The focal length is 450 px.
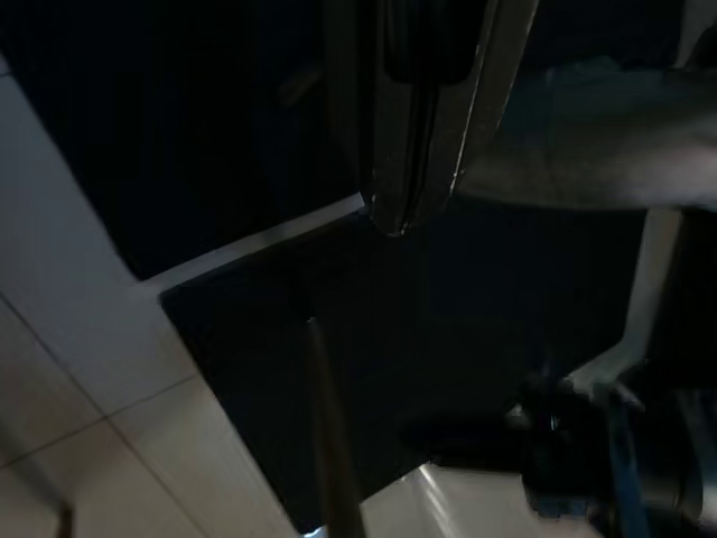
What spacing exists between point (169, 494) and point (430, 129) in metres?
1.176

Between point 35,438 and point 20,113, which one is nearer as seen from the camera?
point 20,113

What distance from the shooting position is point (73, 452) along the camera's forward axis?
2.904 feet

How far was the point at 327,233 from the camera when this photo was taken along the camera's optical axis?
2.893ft

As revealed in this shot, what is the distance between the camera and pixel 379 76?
6.8 cm

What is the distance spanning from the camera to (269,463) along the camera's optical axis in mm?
1123

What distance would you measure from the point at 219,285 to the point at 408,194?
0.799 m

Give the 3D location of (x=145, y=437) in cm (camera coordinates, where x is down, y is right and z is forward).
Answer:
(33.0, -44.9, 93.3)

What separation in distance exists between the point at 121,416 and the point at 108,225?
0.407m

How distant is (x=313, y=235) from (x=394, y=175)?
2.609 ft

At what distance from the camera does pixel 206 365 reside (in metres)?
0.910

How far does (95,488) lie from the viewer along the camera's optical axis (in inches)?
37.04

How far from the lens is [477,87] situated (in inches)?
2.71

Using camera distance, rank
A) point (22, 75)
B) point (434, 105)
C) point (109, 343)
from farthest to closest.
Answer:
point (109, 343) → point (22, 75) → point (434, 105)

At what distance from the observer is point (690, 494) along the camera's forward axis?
9.64 inches

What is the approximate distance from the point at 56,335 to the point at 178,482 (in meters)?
0.461

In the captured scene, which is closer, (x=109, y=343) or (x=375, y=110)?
(x=375, y=110)

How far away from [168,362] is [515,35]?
925 mm

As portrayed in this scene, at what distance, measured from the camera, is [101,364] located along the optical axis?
2.706 ft

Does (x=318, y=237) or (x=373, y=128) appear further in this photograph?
(x=318, y=237)

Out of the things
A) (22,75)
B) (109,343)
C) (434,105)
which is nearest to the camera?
(434,105)

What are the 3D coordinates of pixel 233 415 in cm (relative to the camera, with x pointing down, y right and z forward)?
(30.0, -28.0, 99.4)

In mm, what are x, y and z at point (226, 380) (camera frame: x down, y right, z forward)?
(212, -280, 945)
